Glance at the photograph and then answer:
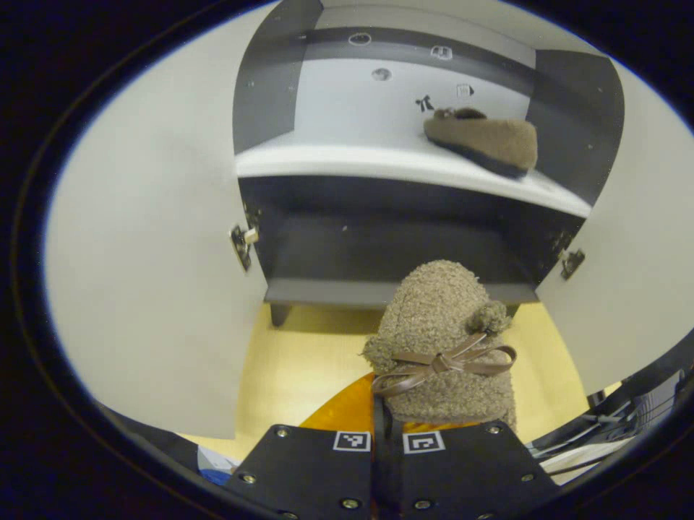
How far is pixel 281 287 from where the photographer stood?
29.6 centimetres

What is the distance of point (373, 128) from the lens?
0.359 metres

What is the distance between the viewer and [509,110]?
281 millimetres

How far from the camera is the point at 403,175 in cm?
19.6

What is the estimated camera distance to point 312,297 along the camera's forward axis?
11.28 inches

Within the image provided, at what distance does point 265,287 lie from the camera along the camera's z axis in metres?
0.292

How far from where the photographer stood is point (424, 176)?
0.641 ft

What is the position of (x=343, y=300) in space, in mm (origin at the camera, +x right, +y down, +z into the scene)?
(-5, 58, 283)

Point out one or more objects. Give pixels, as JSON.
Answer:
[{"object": "open cabinet", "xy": [382, 238]}, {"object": "fuzzy brown shoe", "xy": [445, 354]}, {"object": "desk", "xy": [295, 361]}, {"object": "white shelf", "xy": [324, 160]}]

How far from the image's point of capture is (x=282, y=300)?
282 millimetres
